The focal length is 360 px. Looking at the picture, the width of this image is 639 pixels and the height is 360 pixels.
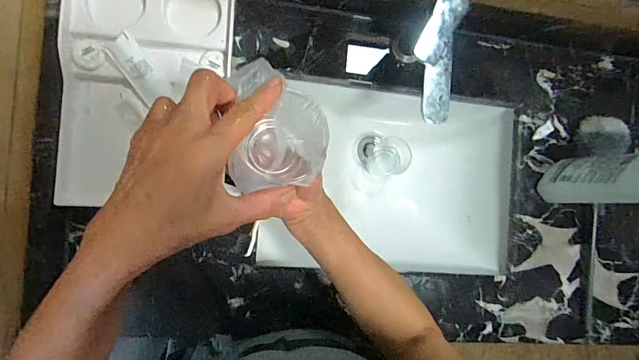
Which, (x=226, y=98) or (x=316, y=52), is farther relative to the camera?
(x=316, y=52)

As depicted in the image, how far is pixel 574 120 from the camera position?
604 millimetres

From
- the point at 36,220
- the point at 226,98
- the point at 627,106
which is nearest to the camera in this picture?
the point at 226,98

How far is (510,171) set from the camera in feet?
2.013

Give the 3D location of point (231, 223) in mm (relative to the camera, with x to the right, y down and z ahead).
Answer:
(-63, 31, 256)

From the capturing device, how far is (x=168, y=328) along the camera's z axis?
0.508 meters

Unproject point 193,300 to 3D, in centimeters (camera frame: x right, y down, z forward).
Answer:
(-18.5, 17.6, 52.6)

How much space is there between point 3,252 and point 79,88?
8.82 inches

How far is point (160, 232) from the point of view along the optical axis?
0.231 m

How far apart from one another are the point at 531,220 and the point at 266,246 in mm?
451

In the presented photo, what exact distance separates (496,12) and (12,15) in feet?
2.164

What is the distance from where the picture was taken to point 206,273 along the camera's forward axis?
0.536 m

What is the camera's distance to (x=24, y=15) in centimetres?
42.1

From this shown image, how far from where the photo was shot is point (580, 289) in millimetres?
616

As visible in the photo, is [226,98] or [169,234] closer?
[169,234]

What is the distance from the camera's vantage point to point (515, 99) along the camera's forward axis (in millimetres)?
616

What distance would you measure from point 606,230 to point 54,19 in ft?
3.104

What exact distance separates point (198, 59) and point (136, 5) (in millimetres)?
114

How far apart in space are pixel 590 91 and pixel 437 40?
14.84 inches

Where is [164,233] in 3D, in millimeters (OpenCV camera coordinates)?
(-100, 34, 232)

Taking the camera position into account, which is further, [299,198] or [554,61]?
[554,61]

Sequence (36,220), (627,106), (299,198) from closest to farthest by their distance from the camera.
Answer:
(299,198)
(36,220)
(627,106)

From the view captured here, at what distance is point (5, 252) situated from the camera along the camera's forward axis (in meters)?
0.413
